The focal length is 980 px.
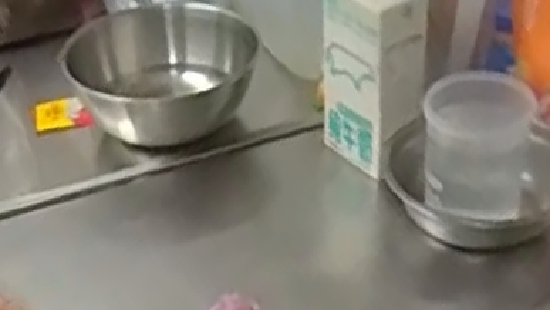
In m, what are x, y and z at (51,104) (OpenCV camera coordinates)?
(-0.272, -0.062, 1.184)

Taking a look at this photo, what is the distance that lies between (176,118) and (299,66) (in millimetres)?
256

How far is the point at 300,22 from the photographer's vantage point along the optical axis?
123.3cm

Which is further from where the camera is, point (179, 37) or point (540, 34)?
point (179, 37)

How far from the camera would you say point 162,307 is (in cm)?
95.3

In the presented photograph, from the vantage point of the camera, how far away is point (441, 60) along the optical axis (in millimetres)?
1039

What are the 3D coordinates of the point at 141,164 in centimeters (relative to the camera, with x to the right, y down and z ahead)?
(-14.9, 1.0, 108.7)

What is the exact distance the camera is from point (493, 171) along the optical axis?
918mm

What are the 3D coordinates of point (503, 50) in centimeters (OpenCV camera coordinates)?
(24.4, -11.1, 108.6)

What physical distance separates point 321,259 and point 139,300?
20.9cm

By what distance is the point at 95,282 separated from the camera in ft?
3.177

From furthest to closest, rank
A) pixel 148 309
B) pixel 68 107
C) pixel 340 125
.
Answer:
pixel 68 107
pixel 340 125
pixel 148 309

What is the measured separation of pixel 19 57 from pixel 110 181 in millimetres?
348

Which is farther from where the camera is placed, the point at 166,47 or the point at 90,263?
the point at 166,47

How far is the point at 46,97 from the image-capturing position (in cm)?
119.6

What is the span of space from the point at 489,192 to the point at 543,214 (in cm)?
5.5

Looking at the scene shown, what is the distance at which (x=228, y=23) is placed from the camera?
3.625 feet

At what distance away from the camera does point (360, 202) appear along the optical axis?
1056 mm

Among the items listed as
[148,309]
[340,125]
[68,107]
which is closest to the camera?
[148,309]

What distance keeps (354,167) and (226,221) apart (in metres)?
0.153

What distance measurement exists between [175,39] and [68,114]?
166 mm

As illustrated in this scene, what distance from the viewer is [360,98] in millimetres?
1030
